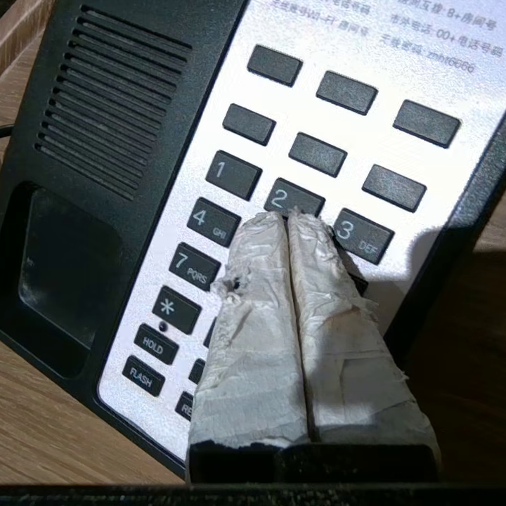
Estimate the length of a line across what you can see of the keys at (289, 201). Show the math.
Actual size: about 1.5 cm
Opposite edges: (271, 193), (319, 214)
Size in pixels = sqrt((319 - 271)^2 + (214 - 193)^2) = 52 px
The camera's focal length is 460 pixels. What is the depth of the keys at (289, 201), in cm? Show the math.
Distance from the camera = focal length * actual size / size in pixels = 460 * 1.5 / 52 = 13.3 cm
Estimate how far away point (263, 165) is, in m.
0.130
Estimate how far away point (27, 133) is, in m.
0.160
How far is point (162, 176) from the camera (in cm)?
14.1
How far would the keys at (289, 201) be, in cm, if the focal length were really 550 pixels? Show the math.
Distance from the camera = focal length * actual size / size in pixels = 550 * 1.5 / 52 = 15.9 cm
